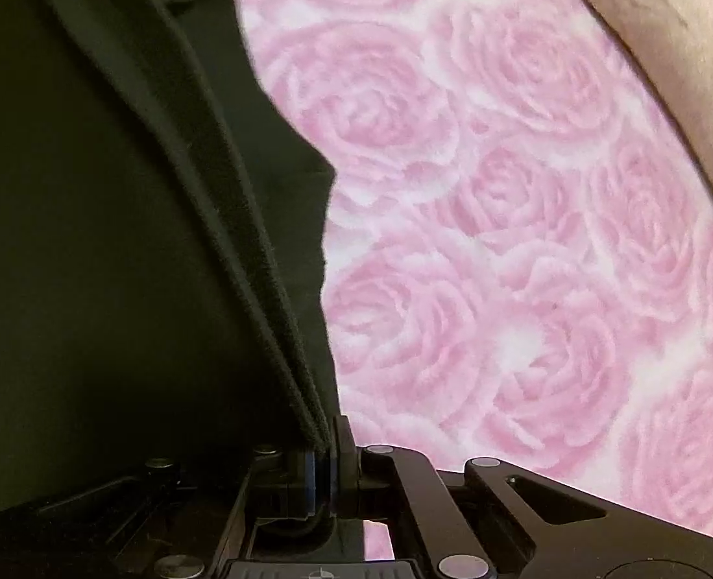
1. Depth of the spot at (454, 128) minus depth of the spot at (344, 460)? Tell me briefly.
By about 144 mm.
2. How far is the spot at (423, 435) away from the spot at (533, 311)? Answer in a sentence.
I get 85 mm.
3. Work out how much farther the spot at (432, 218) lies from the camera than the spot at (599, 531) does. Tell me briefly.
Around 167 mm deeper.
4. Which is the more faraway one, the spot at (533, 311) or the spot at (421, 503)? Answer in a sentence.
The more distant is the spot at (533, 311).
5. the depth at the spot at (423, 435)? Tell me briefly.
Roughly 202 mm.
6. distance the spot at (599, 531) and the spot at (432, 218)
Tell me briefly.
Around 182 mm, point to point.
